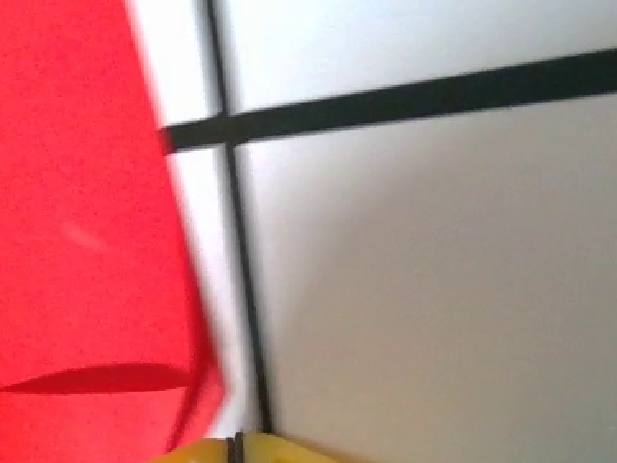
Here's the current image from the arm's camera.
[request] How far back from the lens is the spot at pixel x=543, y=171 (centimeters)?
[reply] 6.6 cm
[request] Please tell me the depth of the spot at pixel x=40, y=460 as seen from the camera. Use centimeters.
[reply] 12.7 cm
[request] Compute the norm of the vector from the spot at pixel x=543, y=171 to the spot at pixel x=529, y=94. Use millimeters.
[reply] 8 mm
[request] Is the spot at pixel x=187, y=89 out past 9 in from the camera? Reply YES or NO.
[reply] NO
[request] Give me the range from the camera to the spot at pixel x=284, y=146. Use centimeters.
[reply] 8.1 cm
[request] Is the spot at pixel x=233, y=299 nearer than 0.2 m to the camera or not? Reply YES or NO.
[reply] YES
